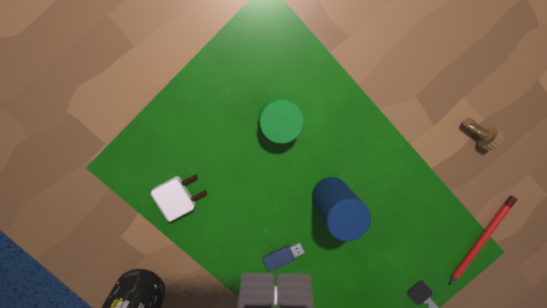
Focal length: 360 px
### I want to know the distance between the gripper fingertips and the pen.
Measured from the fingertips, the pen is 39.2 centimeters away.

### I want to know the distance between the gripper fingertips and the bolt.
Measured from the fingertips, the bolt is 35.3 centimeters away.

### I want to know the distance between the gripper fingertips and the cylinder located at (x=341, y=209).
Measured from the fingertips, the cylinder located at (x=341, y=209) is 22.3 centimeters away.

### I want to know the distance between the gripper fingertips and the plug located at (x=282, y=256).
Measured from the fingertips, the plug located at (x=282, y=256) is 29.9 centimeters away.

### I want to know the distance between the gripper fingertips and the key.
Measured from the fingertips, the key is 38.6 centimeters away.

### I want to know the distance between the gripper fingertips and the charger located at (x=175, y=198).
Measured from the fingertips, the charger located at (x=175, y=198) is 27.6 centimeters away.

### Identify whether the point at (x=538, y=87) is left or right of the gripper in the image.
In the photo, the point at (x=538, y=87) is found to the right of the gripper.

